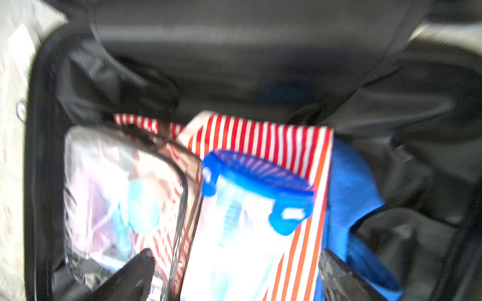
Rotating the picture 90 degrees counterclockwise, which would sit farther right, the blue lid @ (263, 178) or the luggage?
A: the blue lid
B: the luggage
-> A: the blue lid
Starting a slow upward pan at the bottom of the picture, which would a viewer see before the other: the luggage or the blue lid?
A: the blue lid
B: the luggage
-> A: the blue lid
